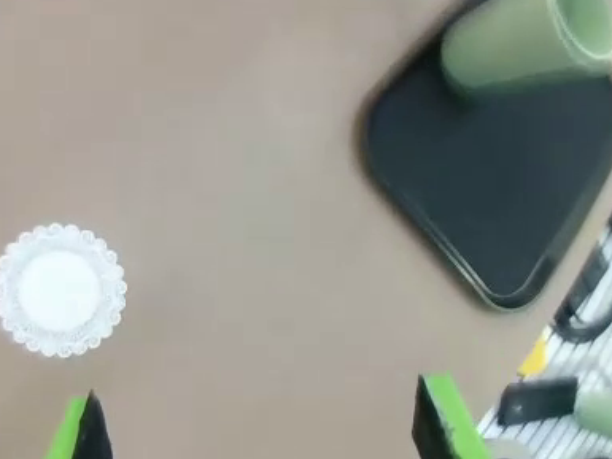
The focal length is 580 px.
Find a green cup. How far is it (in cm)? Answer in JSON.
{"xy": [549, 29], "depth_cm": 36.6}
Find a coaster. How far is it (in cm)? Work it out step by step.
Pixel: (58, 278)
Edge pixels: (59, 224), (59, 356)
Apparent size = 356 - 224 = 132 px
True size ≈ 9.7 cm
Depth = focal length * true size / apparent size = 580 * 9.7 / 132 = 42.6 cm
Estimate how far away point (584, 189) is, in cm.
55.5
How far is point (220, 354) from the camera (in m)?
0.434
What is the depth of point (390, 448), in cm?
47.1
